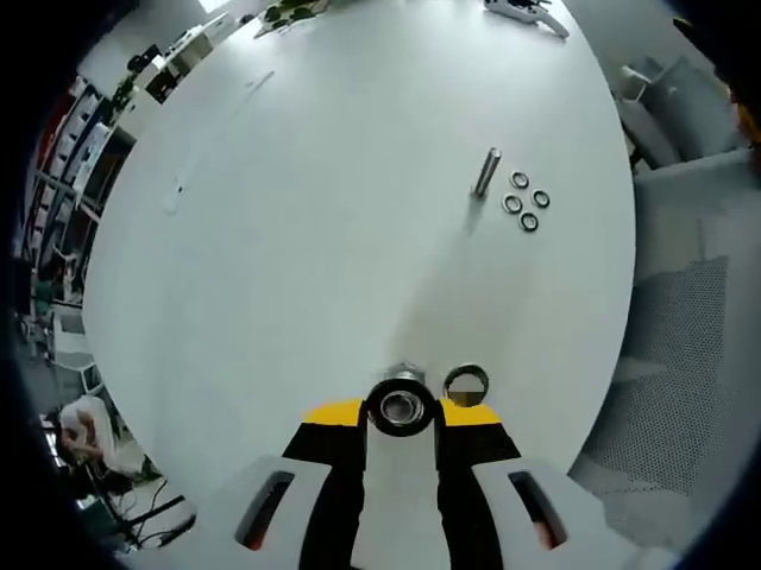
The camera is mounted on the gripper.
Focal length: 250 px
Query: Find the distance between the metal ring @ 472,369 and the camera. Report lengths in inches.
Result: 7.2 inches
